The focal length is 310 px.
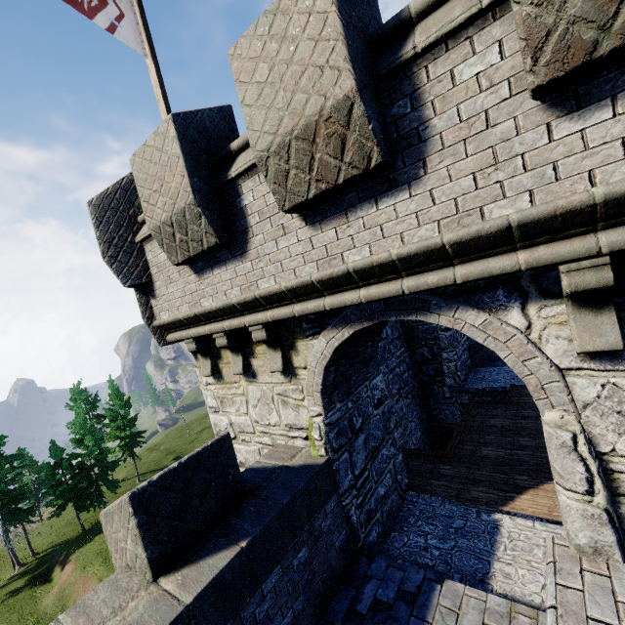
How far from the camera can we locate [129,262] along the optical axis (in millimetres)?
6215

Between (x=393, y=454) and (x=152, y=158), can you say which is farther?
(x=393, y=454)

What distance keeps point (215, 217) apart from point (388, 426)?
203 inches

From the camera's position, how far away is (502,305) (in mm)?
3248

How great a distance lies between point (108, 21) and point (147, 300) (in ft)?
16.9

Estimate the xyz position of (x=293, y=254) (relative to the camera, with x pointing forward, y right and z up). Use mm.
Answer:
(4098, -250, 762)

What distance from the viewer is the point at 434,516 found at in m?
5.98

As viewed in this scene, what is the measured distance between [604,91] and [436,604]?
5.60m

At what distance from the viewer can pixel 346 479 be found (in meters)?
5.07

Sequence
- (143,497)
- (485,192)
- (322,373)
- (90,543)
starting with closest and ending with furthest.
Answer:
(485,192)
(143,497)
(322,373)
(90,543)

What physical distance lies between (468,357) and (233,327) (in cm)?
1072

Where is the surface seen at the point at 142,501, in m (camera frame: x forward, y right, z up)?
(3.33, -1.82, -2.01)

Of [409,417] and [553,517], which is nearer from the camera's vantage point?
[553,517]

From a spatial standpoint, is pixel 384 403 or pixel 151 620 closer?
pixel 151 620

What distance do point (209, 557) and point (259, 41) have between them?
5.48 meters

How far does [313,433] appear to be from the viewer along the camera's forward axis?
4934 mm

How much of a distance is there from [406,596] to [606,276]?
4.57 m

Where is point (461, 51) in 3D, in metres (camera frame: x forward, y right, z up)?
(2.64, 1.26, 2.21)

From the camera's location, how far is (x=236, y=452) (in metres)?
6.62

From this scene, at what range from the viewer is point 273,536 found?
3.82m

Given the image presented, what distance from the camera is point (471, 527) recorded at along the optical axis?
552 cm

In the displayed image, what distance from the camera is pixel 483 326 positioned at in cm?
332

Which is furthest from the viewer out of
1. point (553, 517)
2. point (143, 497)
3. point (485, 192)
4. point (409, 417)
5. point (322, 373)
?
point (409, 417)
